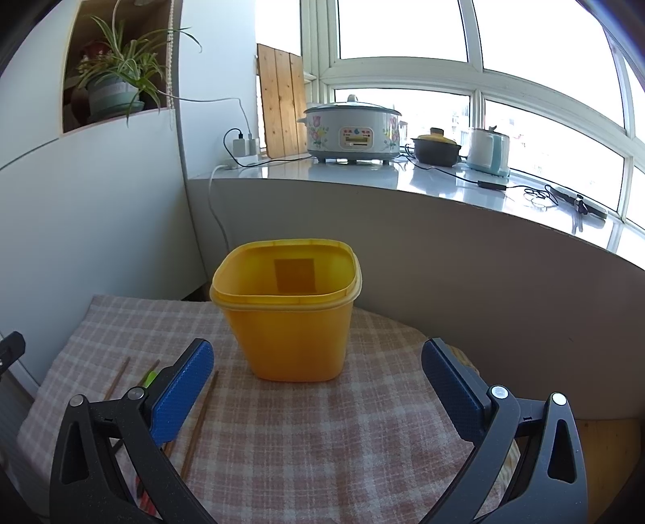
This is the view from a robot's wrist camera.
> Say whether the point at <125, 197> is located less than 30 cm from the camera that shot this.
No.
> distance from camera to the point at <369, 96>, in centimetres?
89.7
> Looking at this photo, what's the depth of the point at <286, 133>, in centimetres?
79.6
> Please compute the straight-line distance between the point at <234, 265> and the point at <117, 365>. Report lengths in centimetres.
26.4
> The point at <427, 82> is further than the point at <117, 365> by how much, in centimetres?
45.0
